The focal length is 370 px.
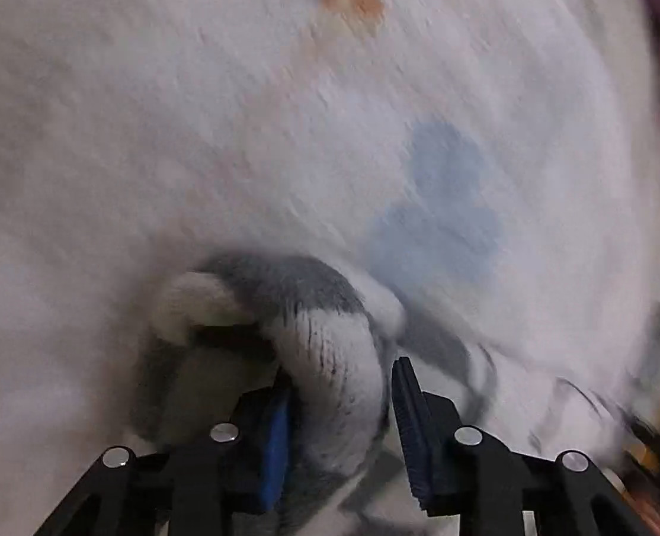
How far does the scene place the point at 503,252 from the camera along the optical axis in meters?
0.201

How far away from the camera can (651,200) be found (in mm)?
371

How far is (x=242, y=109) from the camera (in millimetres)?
128

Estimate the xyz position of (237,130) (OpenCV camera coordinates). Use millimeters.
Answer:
(-35, -52, 129)

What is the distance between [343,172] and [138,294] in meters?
0.095

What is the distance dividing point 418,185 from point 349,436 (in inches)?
4.54

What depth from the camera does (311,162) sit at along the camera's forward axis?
144 mm

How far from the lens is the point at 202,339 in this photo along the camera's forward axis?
11.6cm

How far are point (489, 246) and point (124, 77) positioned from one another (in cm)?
19.5

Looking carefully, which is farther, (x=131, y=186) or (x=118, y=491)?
(x=131, y=186)

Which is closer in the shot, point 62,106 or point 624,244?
point 62,106

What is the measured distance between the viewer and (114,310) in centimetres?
11.8

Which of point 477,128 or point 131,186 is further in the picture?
point 477,128

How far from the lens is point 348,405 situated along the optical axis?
0.095 m

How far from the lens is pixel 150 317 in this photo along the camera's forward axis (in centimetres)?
12.3

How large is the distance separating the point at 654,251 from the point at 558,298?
384mm

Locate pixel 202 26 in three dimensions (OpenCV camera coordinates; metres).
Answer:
(-0.049, -0.091, 0.110)

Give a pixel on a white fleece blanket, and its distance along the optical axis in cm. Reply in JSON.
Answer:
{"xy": [169, 102], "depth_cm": 11.3}
